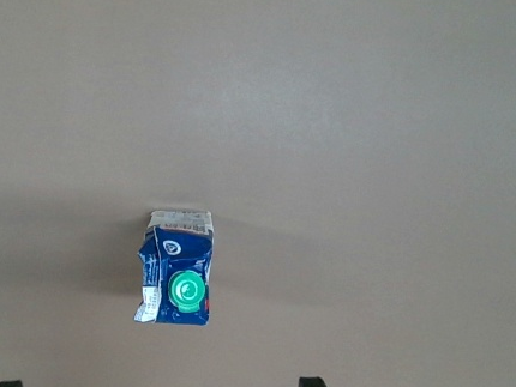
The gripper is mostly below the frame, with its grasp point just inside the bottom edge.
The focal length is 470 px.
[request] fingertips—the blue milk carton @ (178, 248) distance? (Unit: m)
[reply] 0.257m
